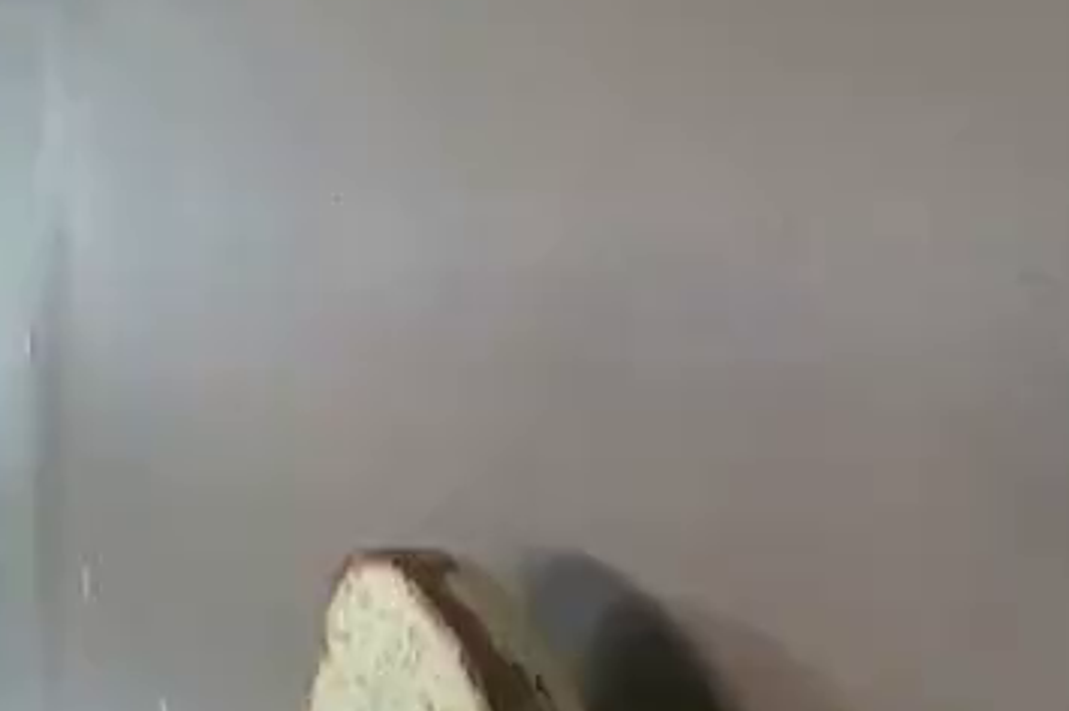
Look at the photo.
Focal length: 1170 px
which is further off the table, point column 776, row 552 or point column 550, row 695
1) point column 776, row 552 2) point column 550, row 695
2
